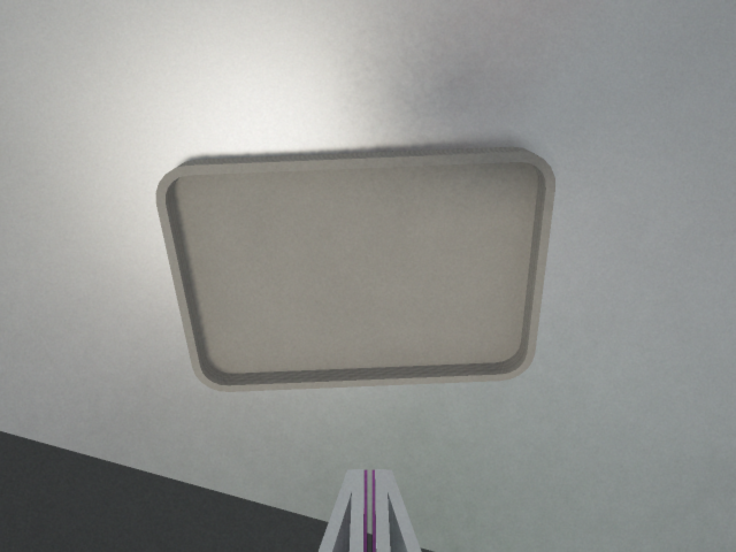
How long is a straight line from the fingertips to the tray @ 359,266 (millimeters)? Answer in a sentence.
Measured at the fingertips, my distance to the tray @ 359,266 is 174mm.
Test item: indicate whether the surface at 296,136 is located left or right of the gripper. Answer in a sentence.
Relative to the end effector, the surface at 296,136 falls on the left.
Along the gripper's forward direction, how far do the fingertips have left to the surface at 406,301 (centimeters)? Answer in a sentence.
The approach depth from the fingertips to the surface at 406,301 is about 17cm.
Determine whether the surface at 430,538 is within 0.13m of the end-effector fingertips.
no
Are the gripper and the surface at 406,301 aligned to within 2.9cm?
no
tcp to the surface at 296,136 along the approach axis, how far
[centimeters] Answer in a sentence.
Only counting the approach direction, the surface at 296,136 is forward of the fingertip plane by 17cm.
